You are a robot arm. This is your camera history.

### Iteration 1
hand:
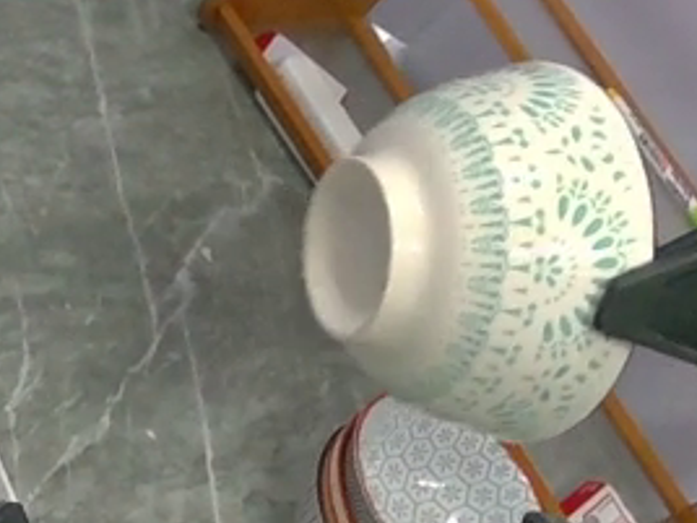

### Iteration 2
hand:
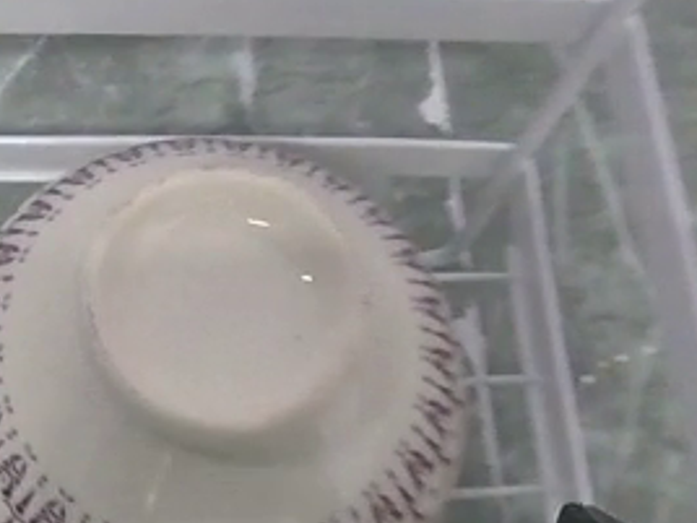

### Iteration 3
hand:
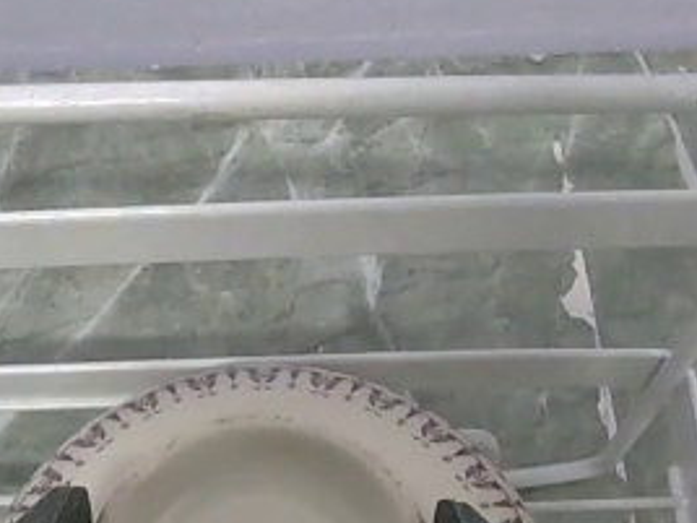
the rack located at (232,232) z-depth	6.5 inches
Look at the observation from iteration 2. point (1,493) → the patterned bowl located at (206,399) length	1.7 inches
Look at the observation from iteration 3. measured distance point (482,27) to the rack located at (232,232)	7.4 inches
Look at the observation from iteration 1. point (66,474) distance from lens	17.1 inches
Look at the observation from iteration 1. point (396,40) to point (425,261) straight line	25.7 inches
